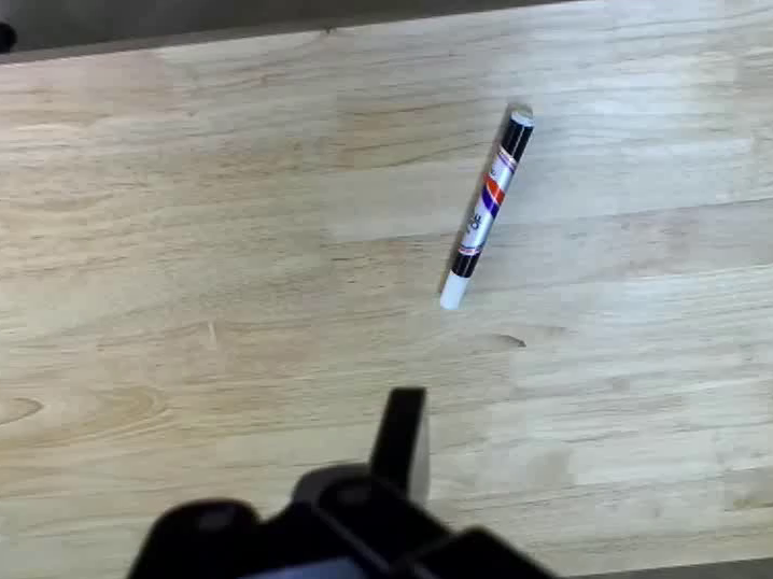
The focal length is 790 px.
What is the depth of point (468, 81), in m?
0.477
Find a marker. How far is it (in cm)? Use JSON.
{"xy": [518, 126], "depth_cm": 47.9}
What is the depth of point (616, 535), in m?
0.720
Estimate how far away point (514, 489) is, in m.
0.682
